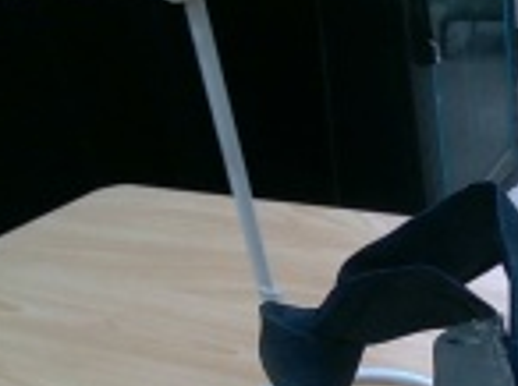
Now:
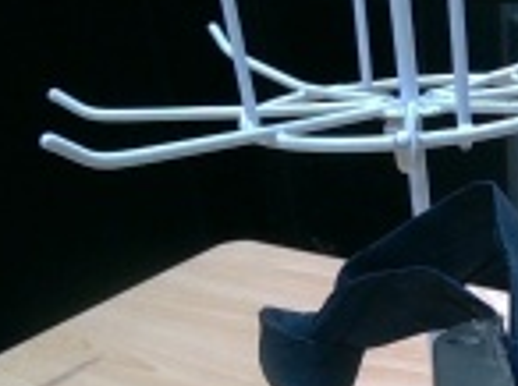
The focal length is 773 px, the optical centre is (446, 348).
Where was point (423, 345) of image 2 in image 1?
[296, 266]
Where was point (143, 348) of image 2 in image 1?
[8, 291]
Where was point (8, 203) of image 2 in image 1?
out of view
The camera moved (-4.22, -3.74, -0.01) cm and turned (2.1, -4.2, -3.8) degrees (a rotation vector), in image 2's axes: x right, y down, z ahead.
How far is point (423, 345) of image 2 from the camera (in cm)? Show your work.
In image 1: (296, 266)
Lens distortion: small
Without the rotation = (296, 266) rotated by (-2.1, 4.2, 3.8) degrees = (359, 288)
Disparity in x = 359 − 423 = -64 px
Pixels from centre = 359 − 446 = -87 px
Depth = (focal length × move right − pixels from centre × move ahead) / disparity = (773 × (-4.22) − (-87) × (-0.01)) / (-64) = (-3262.06 − 0.87) / (-64) = -3262.93 / (-64) = 51.0 cm
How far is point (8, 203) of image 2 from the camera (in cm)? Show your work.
In image 1: out of view, so can't triangulate
Estimated depth ≈ 112.3 cm
